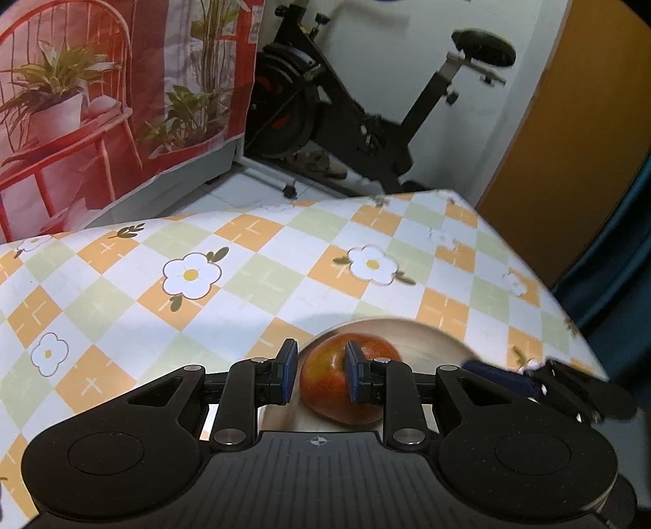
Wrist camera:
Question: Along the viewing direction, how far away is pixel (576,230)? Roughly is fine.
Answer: 543 millimetres

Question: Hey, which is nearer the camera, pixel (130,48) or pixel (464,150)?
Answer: Pixel (130,48)

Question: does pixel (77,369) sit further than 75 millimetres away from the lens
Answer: Yes

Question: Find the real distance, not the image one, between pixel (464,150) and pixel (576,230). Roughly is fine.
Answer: 695 millimetres

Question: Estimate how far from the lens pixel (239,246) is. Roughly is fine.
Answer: 297 millimetres

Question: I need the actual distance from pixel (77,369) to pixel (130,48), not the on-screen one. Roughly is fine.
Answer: 740 millimetres

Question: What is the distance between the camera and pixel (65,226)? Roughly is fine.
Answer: 569 millimetres

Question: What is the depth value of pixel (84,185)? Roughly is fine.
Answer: 575 millimetres

